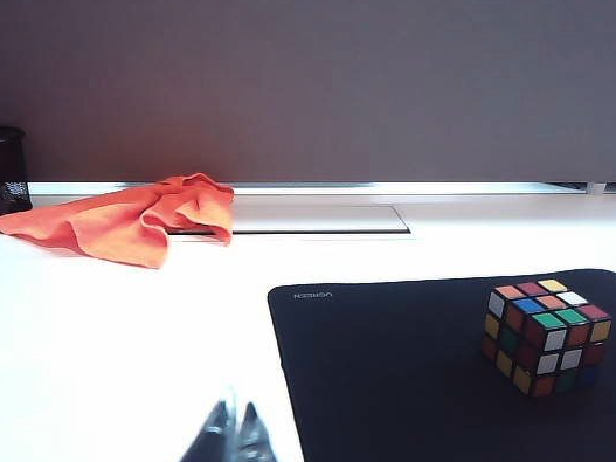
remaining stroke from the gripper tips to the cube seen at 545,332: 8 inches.
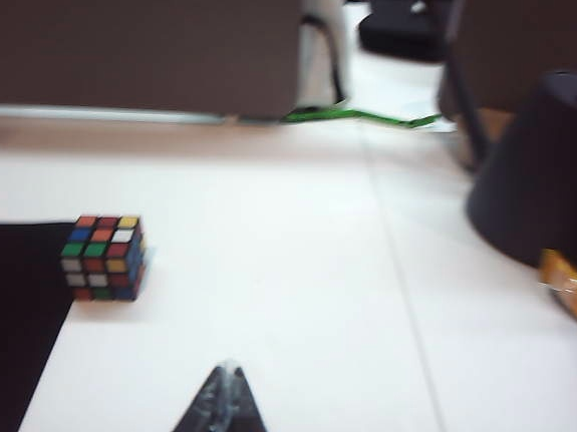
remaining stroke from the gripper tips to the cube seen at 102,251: 10 inches.
